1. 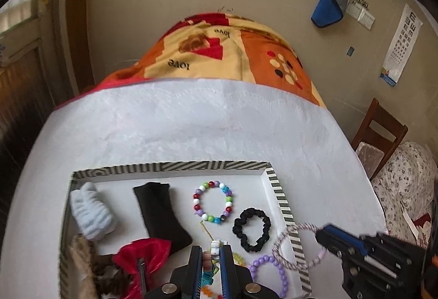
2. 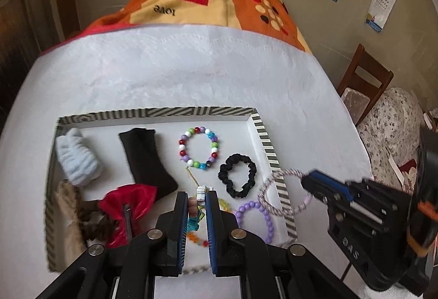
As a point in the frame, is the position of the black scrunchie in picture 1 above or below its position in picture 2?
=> below
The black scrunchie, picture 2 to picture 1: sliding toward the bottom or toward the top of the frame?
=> toward the bottom
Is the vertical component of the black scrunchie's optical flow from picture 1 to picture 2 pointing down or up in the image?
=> up
